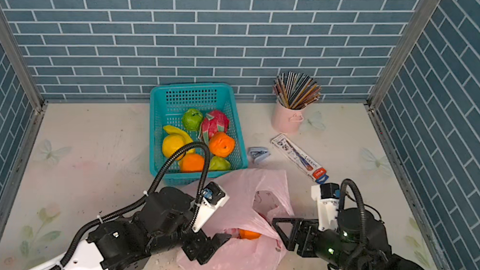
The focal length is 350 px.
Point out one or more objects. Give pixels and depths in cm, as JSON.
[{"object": "pink metal pencil bucket", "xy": [285, 120], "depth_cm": 110.1}]
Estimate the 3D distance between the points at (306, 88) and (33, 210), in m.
0.864
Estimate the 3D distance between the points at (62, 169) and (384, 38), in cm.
105.6
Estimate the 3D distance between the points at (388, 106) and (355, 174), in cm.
31.0
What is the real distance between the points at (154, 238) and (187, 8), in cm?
67.5
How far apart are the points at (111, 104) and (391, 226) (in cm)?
94.0
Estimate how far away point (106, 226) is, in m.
0.574
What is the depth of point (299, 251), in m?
0.664
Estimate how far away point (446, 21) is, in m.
0.929
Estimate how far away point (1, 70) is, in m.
1.055
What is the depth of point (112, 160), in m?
1.077
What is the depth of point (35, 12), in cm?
101.1
